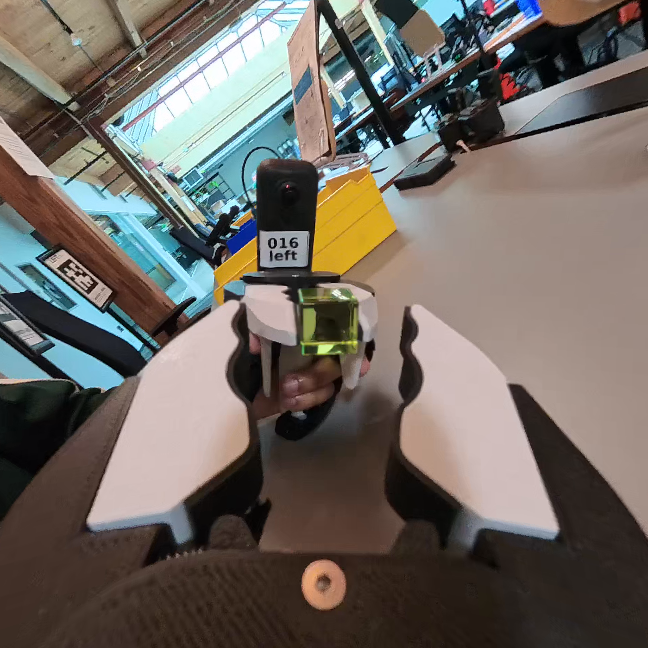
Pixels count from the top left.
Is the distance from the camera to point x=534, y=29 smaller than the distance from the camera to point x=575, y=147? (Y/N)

N

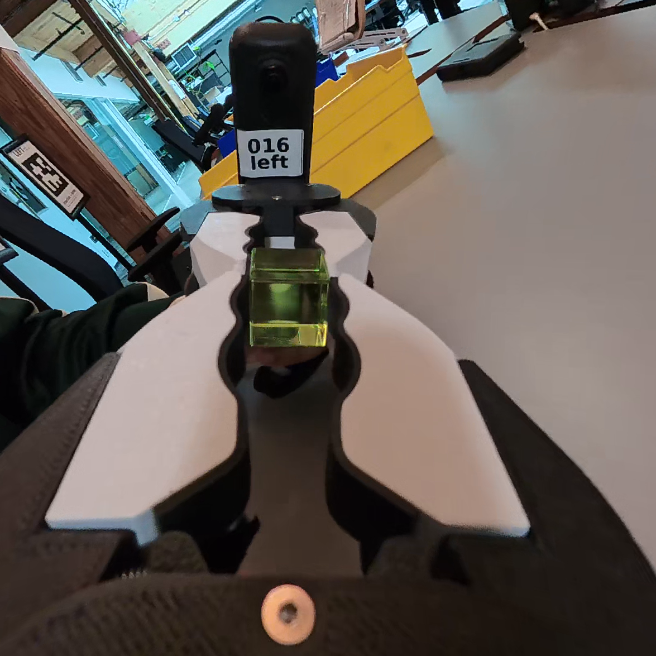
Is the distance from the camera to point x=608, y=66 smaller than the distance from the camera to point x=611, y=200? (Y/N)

N

